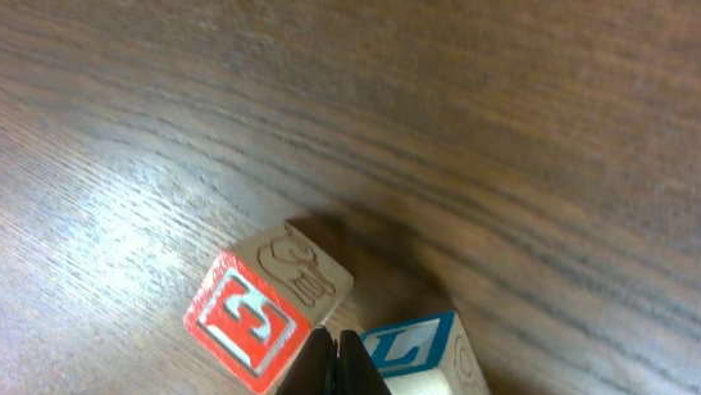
<question>What distance is the surface at column 92, row 166 from the camera at?</question>
<answer>154 mm</answer>
<question>Let me check the distance from the surface at column 27, row 75 to the surface at column 72, row 119.</question>
<answer>29 mm</answer>
<question>What's the z-distance of the surface at column 387, row 267 from the camera?</question>
<answer>121 mm</answer>
<question>How far back from the lens is the surface at column 73, row 235?</question>
<answer>165 mm</answer>
<question>Checking: how far is the surface at column 72, row 119 from my camera right now?</question>
<answer>153 mm</answer>
